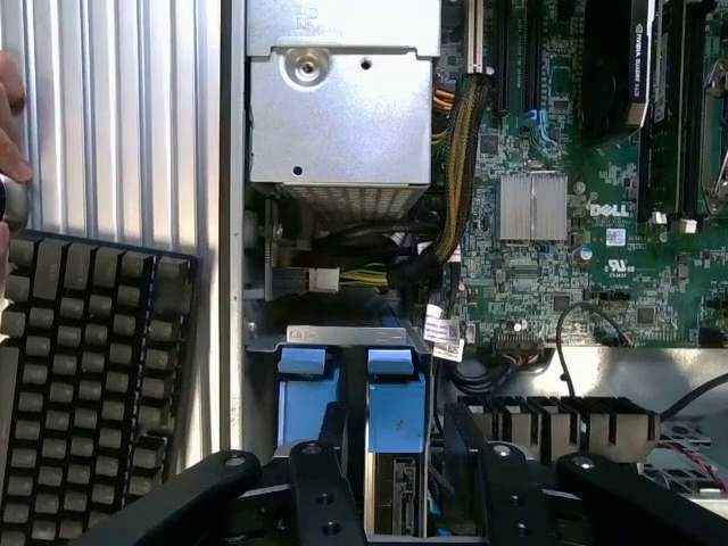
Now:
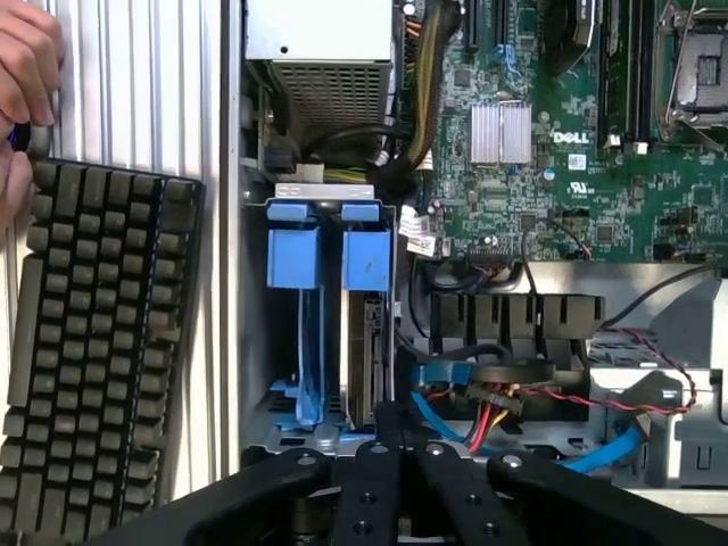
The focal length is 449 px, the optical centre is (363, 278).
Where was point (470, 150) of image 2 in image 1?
[498, 226]
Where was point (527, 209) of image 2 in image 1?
[560, 290]
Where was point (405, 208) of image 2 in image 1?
[430, 308]
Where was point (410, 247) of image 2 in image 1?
[436, 352]
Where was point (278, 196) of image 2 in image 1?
[290, 340]
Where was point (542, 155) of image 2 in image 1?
[577, 230]
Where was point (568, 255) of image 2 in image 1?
[605, 340]
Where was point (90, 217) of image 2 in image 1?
[72, 301]
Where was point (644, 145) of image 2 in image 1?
[693, 222]
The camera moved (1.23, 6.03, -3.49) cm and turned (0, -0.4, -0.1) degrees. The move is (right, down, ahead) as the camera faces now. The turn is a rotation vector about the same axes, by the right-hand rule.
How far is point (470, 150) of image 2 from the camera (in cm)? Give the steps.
In image 1: (498, 226)
Lens distortion: small
Corrected for the turn = (498, 226) rotated by (0, 0.4, 0.1) degrees = (502, 226)
Disparity in y = 226 − 150 = 76 px
Pixels from centre = 226 − 278 = -52 px
Depth = (focal length × move down − pixels from centre × move ahead) / disparity = (449 × 6.03 − (-52) × (-3.49)) / 76 = (2707.47 − 181.48) / 76 = 2525.99 / 76 = 33.2 cm
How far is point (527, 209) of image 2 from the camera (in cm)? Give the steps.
In image 1: (560, 290)
Lens distortion: small
Corrected for the turn = (560, 290) rotated by (0, 0.4, 0.1) degrees = (564, 290)
Disparity in y = 290 − 209 = 81 px
Pixels from centre = 290 − 278 = 12 px
Depth = (focal length × move down − pixels from centre × move ahead) / disparity = (449 × 6.03 − 12 × (-3.49)) / 81 = (2707.47 − (-41.88)) / 81 = 2749.35 / 81 = 33.9 cm
